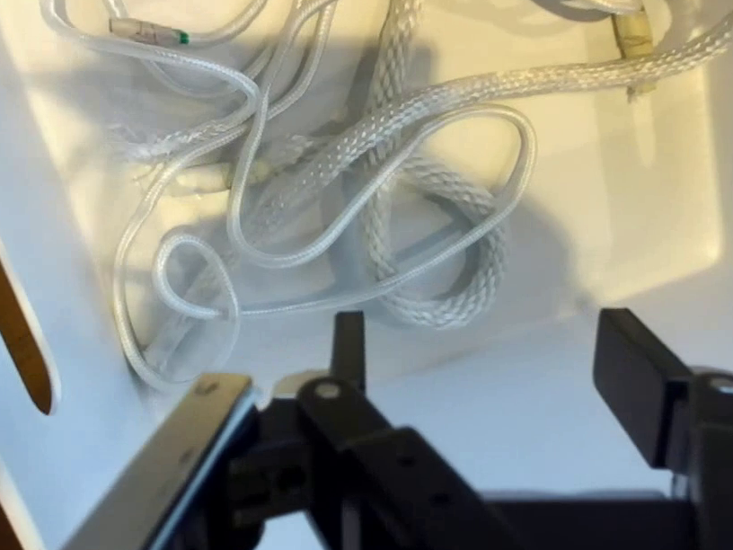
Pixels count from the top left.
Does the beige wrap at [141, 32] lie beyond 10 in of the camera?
Yes
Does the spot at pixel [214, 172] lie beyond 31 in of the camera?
No
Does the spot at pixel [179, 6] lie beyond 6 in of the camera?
Yes
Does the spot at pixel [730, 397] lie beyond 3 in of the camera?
Yes
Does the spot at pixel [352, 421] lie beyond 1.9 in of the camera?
Yes
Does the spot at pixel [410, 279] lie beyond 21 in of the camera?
No
